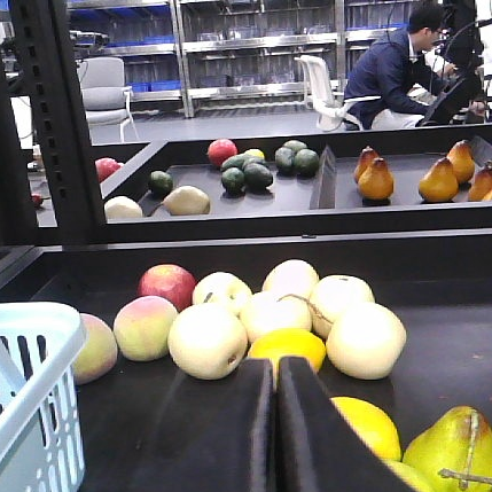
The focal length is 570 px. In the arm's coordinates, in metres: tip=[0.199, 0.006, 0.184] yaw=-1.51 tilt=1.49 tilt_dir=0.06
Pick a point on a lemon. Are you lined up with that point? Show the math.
Lemon: pixel (371, 423)
Where the gripper would land if lowered straight down: below the picture
Gap right in the picture: about 0.079 m
Gap up in the picture: about 0.256 m
Picture right, in the arm's axes = (cos(yaw), sin(yaw)) = (cos(-1.51), sin(-1.51)) = (0.061, -0.998)
Picture up, in the arm's axes = (-sin(yaw), cos(yaw)) = (0.998, 0.061)
Move = gap right * picture right + gap up * picture up = 0.079 * (0.061, -0.998) + 0.256 * (0.998, 0.061) = (0.260, -0.063) m
New position = tip + move = (0.199, 0.006) + (0.260, -0.063) = (0.459, -0.057) m
Length of the move = sqrt(0.260^2 + (-0.063)^2) = 0.268 m
Lined up (within 0.02 m)? 0.268 >= 0.02, so no
